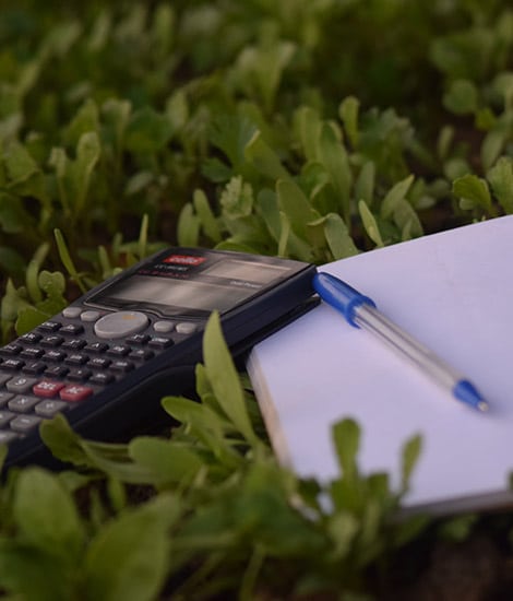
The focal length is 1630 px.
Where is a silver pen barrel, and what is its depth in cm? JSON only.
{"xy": [406, 345], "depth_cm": 79.8}
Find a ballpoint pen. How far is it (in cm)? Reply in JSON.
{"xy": [394, 337], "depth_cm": 80.8}
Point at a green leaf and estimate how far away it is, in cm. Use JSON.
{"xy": [225, 378], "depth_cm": 78.7}
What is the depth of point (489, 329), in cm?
81.7
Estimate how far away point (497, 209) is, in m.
1.00
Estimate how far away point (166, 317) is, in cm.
86.4
